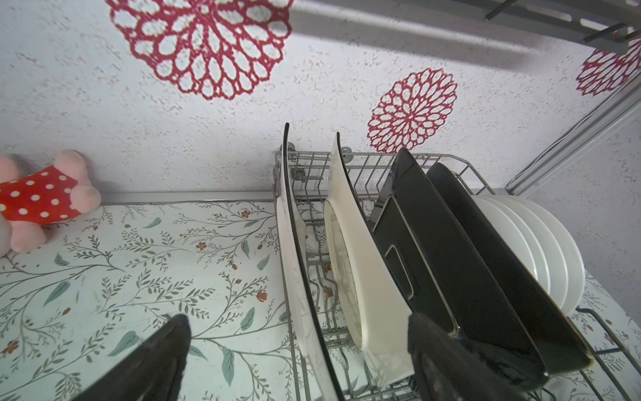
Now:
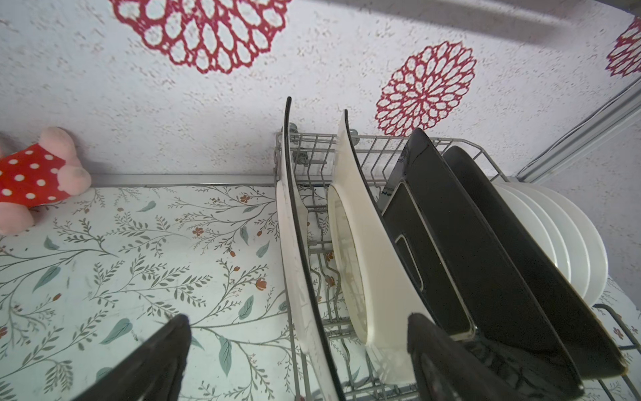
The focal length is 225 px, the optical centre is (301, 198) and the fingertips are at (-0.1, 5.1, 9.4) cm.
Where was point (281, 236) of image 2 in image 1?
[281, 248]
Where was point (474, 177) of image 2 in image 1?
[456, 191]
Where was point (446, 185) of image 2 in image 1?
[429, 200]
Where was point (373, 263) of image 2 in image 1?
[365, 273]
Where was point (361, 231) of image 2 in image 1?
[353, 243]
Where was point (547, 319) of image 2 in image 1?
[519, 320]
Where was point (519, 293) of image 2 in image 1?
[494, 296]
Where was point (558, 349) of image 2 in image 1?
[529, 345]
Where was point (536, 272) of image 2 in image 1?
[513, 279]
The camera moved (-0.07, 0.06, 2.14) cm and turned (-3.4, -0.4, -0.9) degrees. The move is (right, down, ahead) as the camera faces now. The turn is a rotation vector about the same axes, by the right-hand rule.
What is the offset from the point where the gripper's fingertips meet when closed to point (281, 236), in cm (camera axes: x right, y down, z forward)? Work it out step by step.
Same point in image 1: (281, 248)
Lens distortion: small
Without the rotation = (281, 248) rotated by (3.4, 0.4, 0.9) degrees = (282, 234)
Shift in y = 234 - 236 = -2 px, too small to triangulate
Depth ≈ 19.0 cm
Right of the camera ≈ -1.7 cm
Down from the camera ≈ 2.9 cm
From the fingertips = (right, down, depth) - fingertips = (-1.7, 2.9, 19.0) - (-0.1, 5.1, 9.4) = (-1.6, -2.2, 9.6) cm
Would the fingertips close on that exact spot? no
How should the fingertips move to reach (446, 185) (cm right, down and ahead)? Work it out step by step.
Same point in image 1: (429, 200)
Lens distortion: small
Without the rotation = (429, 200) rotated by (3.4, 0.4, 0.9) degrees = (431, 189)
Shift in x = 431 - 446 = -15 px
Pixels from centre = 431 - 301 = 130 px
Depth = (focal length * move right - pixels from centre * move ahead) / shift = (225 * (-0.07) - 130 * 2.14) / (-15) = (-15.75 - 278.2) / (-15) = -293.95 / (-15) = 19.6 cm
Right of the camera = (x - centre x) * depth / focal length = (446 - 301) * 19.6 / 225 = 12.6 cm
Down from the camera = (y - centre y) * depth / focal length = (185 - 198) * 19.6 / 225 = -1.1 cm
From the fingertips = (right, down, depth) - fingertips = (12.6, -1.1, 19.6) - (-0.1, 5.1, 9.4) = (12.7, -6.2, 10.2) cm
Would the fingertips close on that exact spot? no
